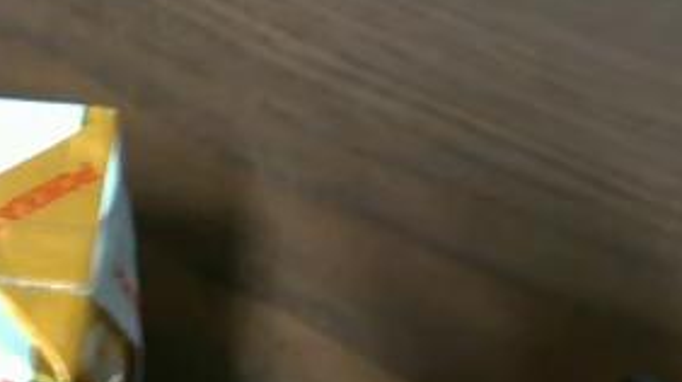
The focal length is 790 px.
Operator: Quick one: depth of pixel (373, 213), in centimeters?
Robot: 16.9 centimeters.
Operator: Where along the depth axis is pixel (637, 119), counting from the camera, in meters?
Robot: 0.203 meters.
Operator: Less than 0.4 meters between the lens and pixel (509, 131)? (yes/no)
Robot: Yes.
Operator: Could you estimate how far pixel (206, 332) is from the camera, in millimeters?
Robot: 146 millimeters.
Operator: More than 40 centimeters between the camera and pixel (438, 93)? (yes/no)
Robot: No.
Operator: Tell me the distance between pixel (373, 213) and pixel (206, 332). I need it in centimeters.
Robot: 4.5 centimeters.
